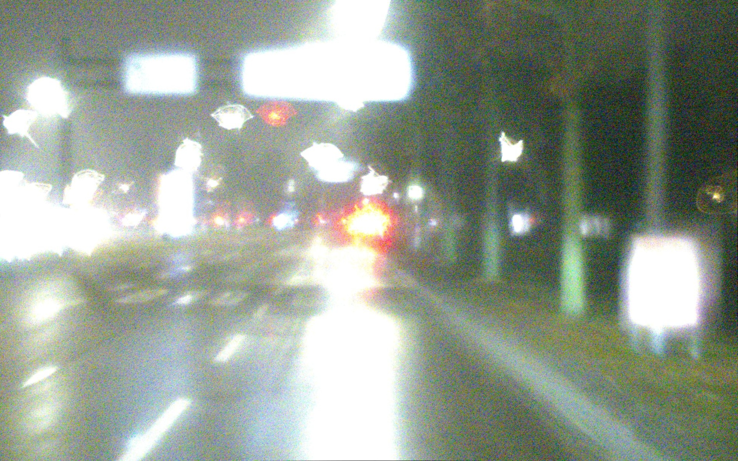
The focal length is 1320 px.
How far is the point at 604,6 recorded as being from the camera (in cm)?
1773

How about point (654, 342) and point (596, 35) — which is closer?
point (654, 342)

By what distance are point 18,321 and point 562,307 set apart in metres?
8.50

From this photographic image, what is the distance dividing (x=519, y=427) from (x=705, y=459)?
2270 mm

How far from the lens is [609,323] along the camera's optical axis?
59.9 feet

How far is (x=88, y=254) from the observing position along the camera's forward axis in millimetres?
40473

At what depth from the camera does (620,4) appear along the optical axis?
18.8 meters

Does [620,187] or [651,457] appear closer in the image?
[651,457]

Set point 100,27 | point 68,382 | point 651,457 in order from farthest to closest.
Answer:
point 100,27, point 68,382, point 651,457

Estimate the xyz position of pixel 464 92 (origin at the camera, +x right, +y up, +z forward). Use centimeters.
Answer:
(284, 385, 3807)

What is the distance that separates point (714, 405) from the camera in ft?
31.7

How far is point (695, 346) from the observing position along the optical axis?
1490cm

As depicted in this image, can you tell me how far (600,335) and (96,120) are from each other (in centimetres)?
2889

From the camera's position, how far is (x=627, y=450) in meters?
8.40

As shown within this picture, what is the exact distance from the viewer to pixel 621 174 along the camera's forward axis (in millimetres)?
56994

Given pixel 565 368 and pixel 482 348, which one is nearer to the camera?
pixel 565 368

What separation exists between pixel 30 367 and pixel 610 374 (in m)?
5.70

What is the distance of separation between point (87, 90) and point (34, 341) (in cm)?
2760

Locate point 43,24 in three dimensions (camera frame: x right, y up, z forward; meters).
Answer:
(-10.23, 6.34, 41.68)

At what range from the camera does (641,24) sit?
17.8 metres

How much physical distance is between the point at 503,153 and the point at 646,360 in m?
15.0

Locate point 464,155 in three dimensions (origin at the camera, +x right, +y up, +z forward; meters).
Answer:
(2.82, 2.03, 38.00)

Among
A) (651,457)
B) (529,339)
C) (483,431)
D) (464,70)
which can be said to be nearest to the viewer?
(651,457)
